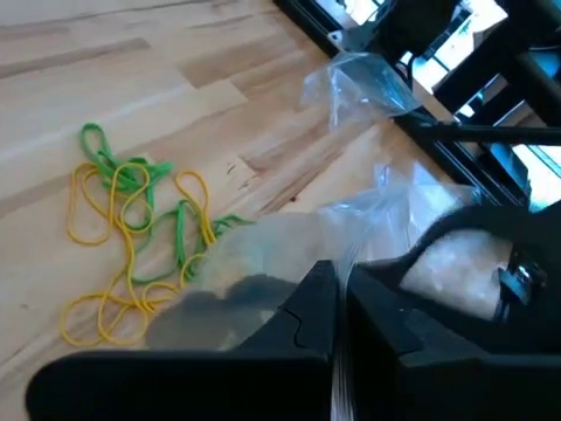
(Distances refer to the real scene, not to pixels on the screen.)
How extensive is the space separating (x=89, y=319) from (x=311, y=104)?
385mm

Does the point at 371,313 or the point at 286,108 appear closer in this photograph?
the point at 371,313

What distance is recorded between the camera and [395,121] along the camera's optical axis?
604 millimetres

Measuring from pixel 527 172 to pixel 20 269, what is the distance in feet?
2.497

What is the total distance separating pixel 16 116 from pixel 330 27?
1.624 ft

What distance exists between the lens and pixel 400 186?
1.700 feet

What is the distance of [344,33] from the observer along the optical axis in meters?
0.619

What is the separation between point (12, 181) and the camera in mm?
288

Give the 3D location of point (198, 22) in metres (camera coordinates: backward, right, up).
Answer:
(-0.501, -0.109, 0.248)

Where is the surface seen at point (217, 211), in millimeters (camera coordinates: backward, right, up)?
(-361, -59, -1)

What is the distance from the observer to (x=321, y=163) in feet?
1.541

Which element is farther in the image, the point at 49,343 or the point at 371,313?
the point at 49,343

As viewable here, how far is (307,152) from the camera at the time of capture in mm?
466

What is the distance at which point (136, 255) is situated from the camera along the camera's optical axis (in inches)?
11.91

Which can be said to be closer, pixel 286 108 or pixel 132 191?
pixel 132 191

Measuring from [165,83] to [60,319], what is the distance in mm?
267

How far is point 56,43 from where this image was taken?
375 millimetres
